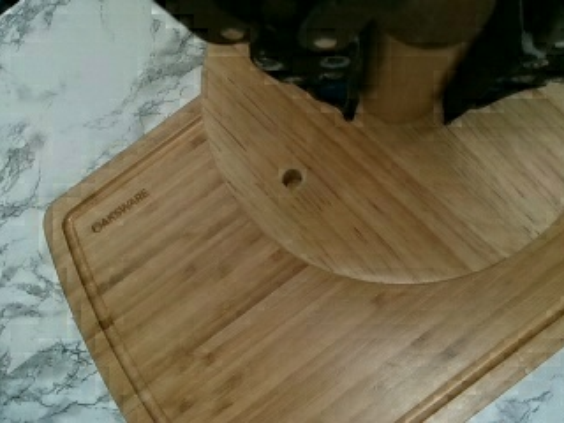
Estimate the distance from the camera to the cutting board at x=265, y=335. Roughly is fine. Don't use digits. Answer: fifteen inches
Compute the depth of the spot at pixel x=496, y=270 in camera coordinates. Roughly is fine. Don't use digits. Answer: fourteen inches
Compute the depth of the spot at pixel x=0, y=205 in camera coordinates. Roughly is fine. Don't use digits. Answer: eighteen inches
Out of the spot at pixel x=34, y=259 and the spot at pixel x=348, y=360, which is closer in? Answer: the spot at pixel x=348, y=360
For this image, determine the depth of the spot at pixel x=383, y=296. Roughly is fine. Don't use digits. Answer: fourteen inches
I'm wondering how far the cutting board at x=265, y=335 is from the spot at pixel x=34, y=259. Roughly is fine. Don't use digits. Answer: eight inches
